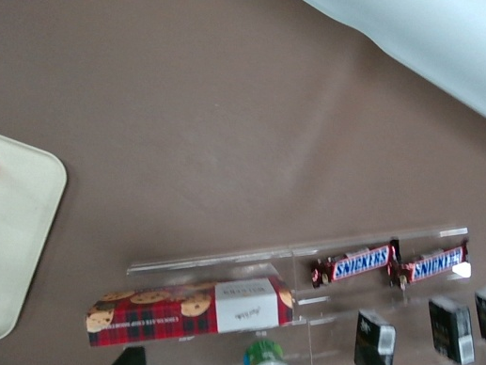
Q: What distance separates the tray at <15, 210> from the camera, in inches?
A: approximately 18.8 in
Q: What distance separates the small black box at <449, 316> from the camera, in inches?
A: approximately 17.9 in
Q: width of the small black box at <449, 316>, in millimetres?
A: approximately 51 mm
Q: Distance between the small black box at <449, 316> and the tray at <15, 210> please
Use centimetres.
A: approximately 58.3 cm
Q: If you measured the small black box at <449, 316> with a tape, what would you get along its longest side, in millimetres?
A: approximately 80 mm
